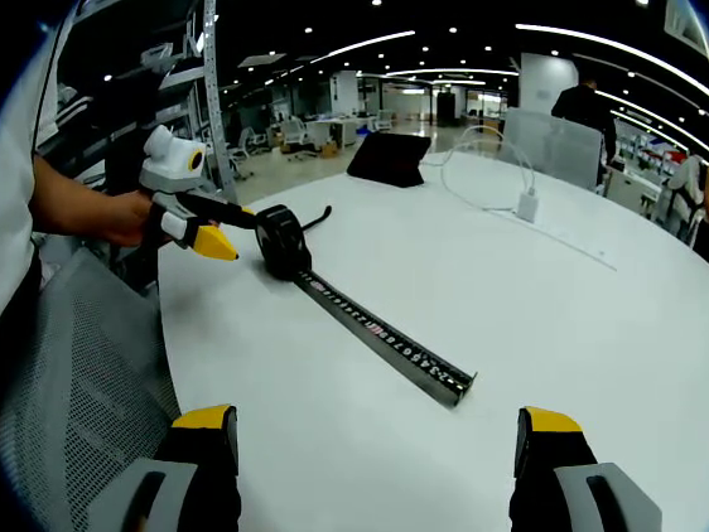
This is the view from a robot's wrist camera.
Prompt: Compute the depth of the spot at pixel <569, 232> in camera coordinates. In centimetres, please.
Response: Estimated at 39.1 cm.

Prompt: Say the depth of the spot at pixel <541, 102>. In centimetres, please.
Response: The spot at pixel <541, 102> sits about 317.9 cm away.

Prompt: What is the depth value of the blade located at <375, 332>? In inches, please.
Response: Roughly 9.5 in from the viewpoint.

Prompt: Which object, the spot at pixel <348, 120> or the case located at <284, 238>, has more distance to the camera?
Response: The spot at pixel <348, 120> sits farther back.

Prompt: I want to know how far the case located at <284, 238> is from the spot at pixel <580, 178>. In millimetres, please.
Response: Around 1184 mm, point to point.

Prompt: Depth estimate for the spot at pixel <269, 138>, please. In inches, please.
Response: Roughly 198.5 in.

